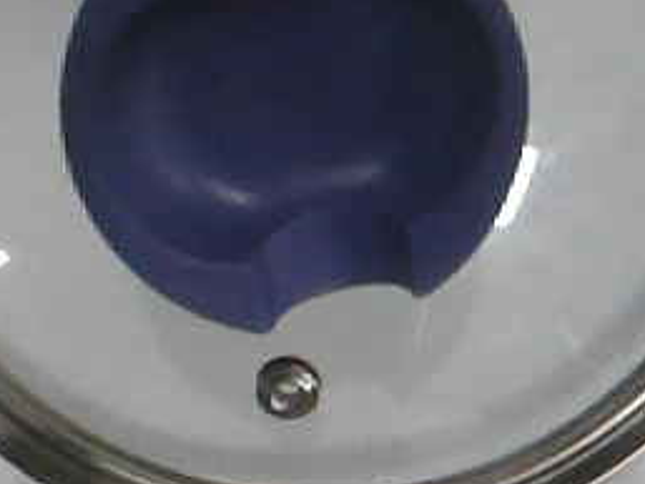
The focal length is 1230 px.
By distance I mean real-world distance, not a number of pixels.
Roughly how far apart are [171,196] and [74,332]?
0.07 meters

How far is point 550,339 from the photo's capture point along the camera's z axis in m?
0.23

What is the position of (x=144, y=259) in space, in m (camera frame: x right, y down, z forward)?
(-0.023, 0.002, 0.164)

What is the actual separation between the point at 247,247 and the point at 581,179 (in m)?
0.08

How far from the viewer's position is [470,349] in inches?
8.90

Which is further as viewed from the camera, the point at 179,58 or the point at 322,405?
the point at 322,405

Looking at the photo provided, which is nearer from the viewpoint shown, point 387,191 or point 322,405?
point 387,191

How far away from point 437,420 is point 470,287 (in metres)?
0.03

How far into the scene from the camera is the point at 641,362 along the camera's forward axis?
225 millimetres

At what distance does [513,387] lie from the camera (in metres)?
0.23

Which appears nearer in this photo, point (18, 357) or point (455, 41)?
point (455, 41)

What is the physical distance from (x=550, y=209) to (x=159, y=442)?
0.271ft

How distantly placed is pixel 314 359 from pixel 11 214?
0.200ft

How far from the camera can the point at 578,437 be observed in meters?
0.22

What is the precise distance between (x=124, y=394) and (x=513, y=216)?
0.254 feet

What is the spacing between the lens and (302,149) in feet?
0.55

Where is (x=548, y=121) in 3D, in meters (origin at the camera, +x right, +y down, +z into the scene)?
(0.040, -0.021, 0.216)

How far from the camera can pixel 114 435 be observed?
23.1cm

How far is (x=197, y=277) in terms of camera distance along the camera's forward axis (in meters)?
0.16

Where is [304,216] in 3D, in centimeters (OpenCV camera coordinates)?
(-0.2, -0.3, 16.9)

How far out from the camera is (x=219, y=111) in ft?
0.55
